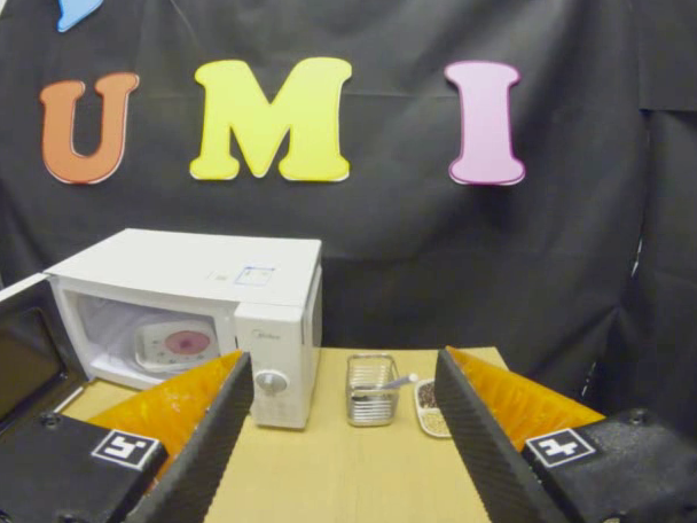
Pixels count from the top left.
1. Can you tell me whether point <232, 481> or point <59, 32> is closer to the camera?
point <232, 481>
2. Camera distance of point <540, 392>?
~10.5 cm
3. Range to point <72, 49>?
~58.3 cm
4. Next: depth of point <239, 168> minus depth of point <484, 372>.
~61.9 cm
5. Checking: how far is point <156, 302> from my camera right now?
~44.9 cm
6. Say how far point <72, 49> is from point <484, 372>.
~109.2 cm
